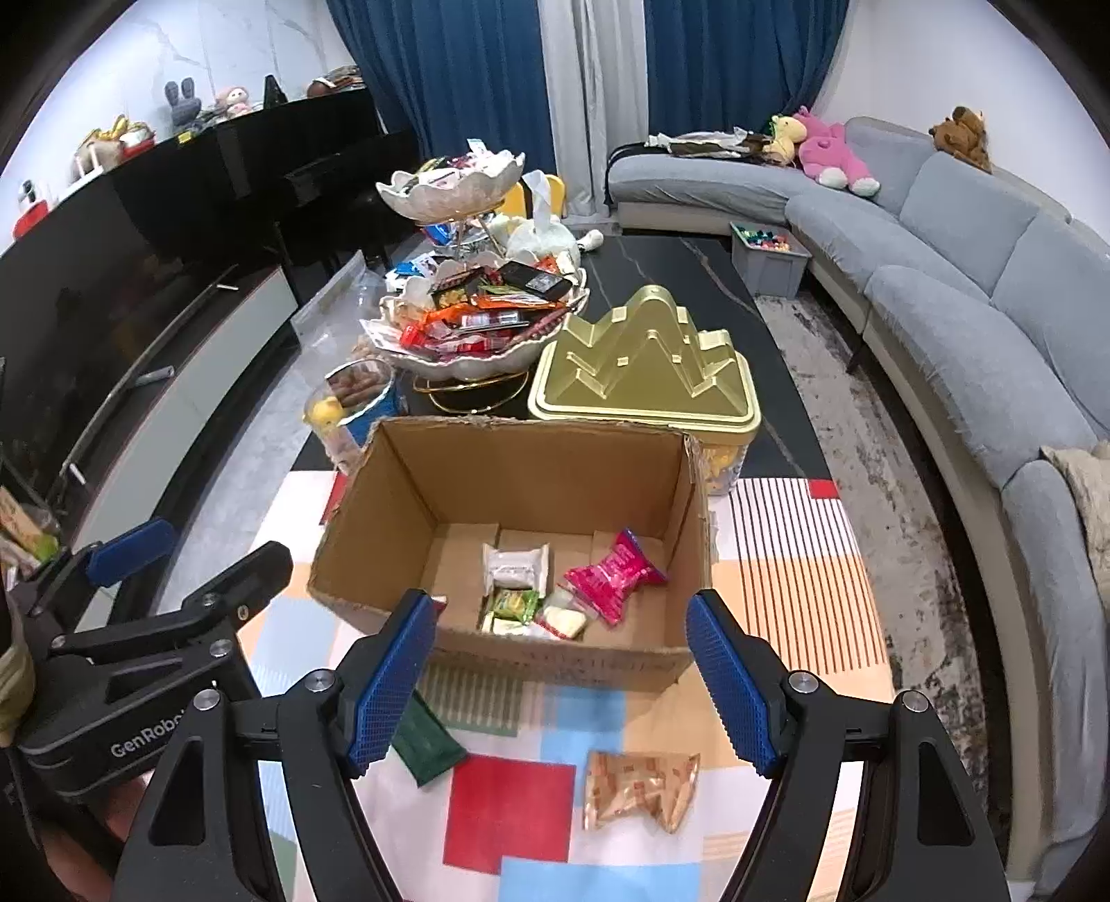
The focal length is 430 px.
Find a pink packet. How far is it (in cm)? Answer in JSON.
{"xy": [603, 583], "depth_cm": 33.0}
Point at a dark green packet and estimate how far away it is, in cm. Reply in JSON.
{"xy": [425, 746], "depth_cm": 28.4}
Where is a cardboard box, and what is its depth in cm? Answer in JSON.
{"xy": [433, 490], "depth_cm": 37.2}
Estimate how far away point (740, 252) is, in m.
1.394
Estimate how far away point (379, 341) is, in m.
0.449
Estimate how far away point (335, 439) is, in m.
0.358
